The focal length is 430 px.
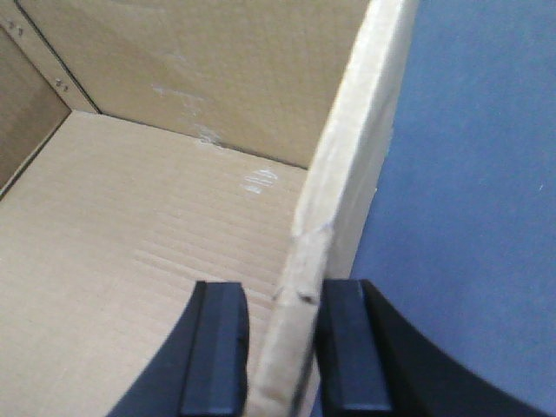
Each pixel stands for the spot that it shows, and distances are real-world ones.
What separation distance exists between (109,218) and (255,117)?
0.142m

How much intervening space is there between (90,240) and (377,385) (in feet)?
0.998

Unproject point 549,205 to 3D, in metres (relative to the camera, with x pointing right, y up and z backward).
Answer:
(0.284, -0.011, -0.452)

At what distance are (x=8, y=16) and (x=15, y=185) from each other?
13.9 centimetres

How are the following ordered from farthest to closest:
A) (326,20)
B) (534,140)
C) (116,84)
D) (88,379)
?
(534,140) → (116,84) → (88,379) → (326,20)

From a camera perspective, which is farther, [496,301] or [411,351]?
[496,301]

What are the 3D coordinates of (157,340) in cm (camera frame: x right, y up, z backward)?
(-7.9, -9.6, -28.4)

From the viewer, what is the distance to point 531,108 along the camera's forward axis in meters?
0.523

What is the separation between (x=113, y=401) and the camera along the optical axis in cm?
26.8

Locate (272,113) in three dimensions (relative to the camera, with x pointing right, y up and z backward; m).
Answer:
(-0.004, 0.057, -0.302)

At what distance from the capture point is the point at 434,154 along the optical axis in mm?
500

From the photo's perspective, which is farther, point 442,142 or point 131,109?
point 442,142

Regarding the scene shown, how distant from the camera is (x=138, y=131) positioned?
389mm

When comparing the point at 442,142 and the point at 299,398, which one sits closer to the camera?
the point at 299,398

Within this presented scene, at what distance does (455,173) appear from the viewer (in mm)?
487

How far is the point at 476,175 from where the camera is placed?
484 millimetres

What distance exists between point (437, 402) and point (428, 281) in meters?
0.392

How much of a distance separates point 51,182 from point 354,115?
1.112 feet

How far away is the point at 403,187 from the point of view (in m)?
0.467

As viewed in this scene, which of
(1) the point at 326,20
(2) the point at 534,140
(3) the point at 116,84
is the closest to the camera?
(1) the point at 326,20

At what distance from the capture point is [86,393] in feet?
0.898

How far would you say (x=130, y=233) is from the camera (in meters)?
0.332

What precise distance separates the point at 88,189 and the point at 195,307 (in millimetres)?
301
